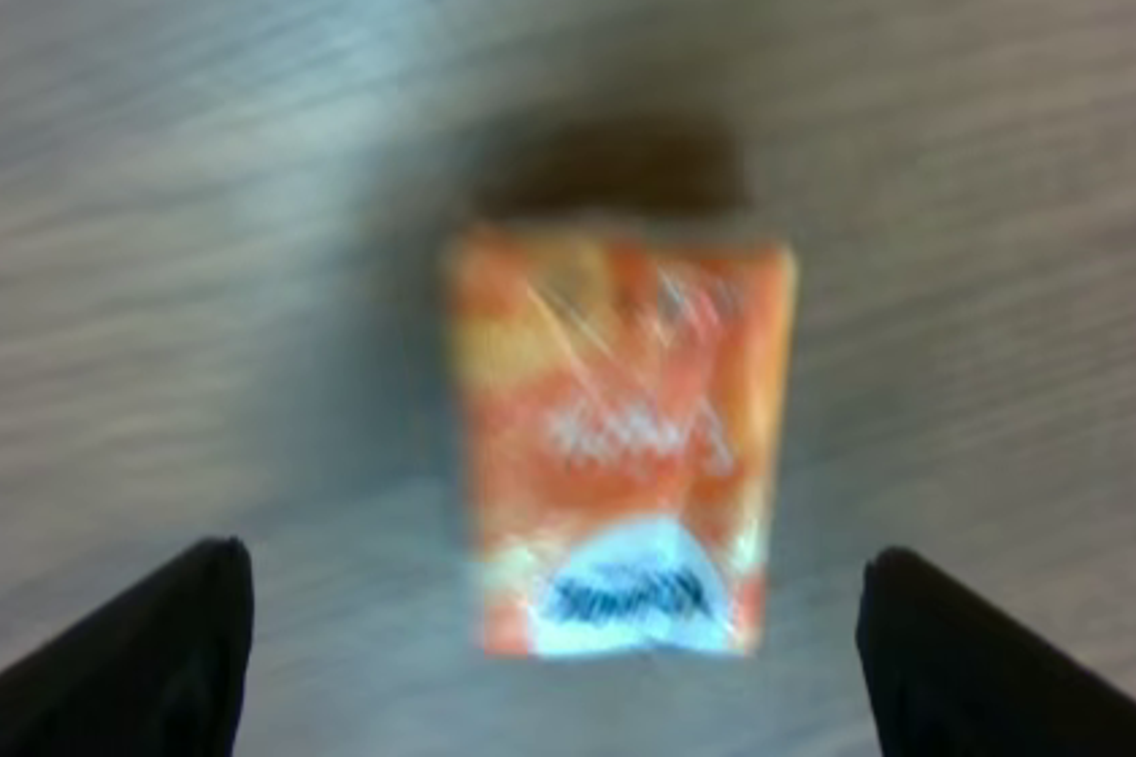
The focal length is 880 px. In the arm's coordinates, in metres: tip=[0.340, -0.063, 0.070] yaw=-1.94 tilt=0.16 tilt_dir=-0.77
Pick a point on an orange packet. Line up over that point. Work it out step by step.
Orange packet: pixel (620, 333)
Where the gripper would land: (546, 419)
Offset right in the picture ≈ 0.011 m
Offset up in the picture ≈ 0.014 m
Picture right, in the arm's axes = (cos(yaw), sin(yaw)) = (cos(-1.94), sin(-1.94)) = (-0.361, -0.933)
Picture up, in the arm's axes = (-sin(yaw), cos(yaw)) = (0.933, -0.361)
Move = offset right · picture right + offset up · picture up = 0.011 · (-0.361, -0.933) + 0.014 · (0.933, -0.361) = (0.009, -0.015) m
Goal = tip + move = (0.340, -0.063) + (0.009, -0.015) = (0.349, -0.078) m
Length of the move = √(0.009² + (-0.015)²) = 0.017 m
Lined up before the move (within 0.02 m)? 0.017 < 0.02, so yes
